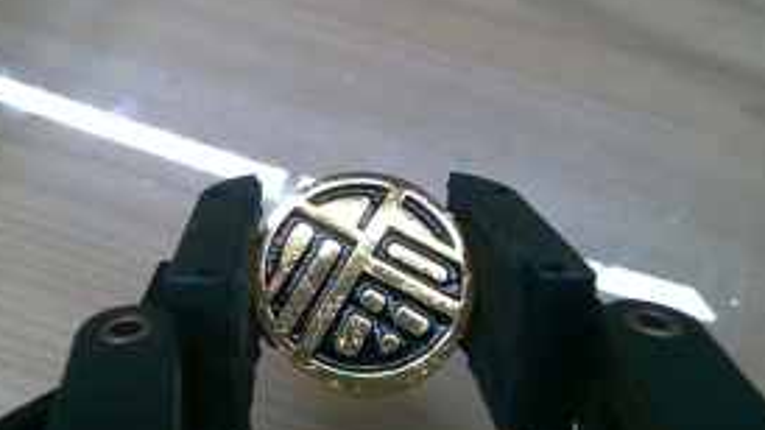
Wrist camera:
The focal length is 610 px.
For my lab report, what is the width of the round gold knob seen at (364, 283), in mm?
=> 28
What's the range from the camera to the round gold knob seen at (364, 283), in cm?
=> 7.9
